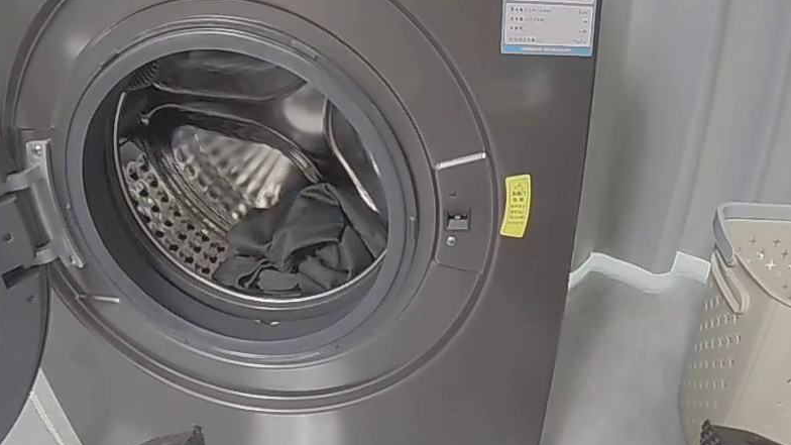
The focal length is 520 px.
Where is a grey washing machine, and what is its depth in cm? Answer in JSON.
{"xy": [236, 150], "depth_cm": 72.9}
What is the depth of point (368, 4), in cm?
36.1
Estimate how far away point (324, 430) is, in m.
0.530
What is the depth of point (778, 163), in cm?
105.8
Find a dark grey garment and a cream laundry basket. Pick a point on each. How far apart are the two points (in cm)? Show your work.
Dark grey garment: pixel (311, 241), depth ≈ 56.7 cm
Cream laundry basket: pixel (768, 365), depth ≈ 53.7 cm
Difference in the image plane ≈ 55.3 cm
Depth difference = 56.7 - 53.7 = 3.0 cm
Straight-line distance = sqrt(difference in the image plane^2 + depth difference^2) = sqrt(55.3^2 + 3.0^2) = 55.4 cm
